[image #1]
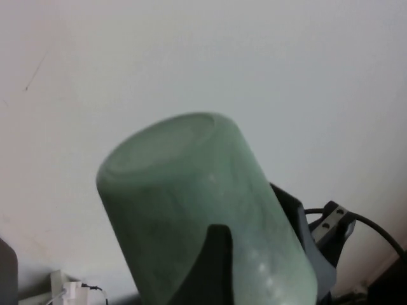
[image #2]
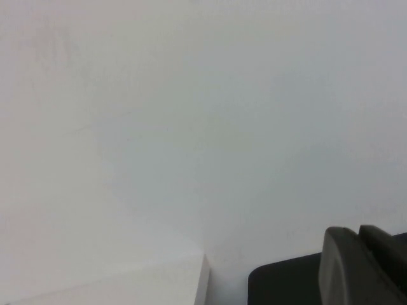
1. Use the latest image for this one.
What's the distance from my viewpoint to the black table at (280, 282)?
71.2 centimeters
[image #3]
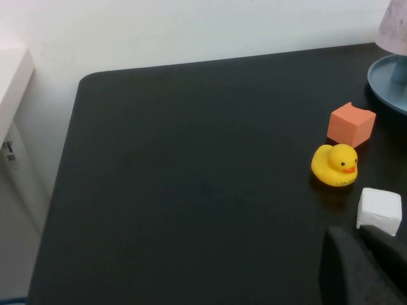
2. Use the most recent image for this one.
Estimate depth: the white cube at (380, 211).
38.3 centimeters
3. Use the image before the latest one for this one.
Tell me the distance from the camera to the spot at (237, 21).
61.7 centimeters
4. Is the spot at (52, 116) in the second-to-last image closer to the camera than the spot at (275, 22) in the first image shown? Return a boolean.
False
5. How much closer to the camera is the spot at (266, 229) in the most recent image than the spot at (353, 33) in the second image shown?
19.5 centimeters
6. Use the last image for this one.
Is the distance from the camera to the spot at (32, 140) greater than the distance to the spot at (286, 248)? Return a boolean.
True
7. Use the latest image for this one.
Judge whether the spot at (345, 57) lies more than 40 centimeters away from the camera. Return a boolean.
True
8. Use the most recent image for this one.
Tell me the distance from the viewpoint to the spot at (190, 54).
71.1 centimeters
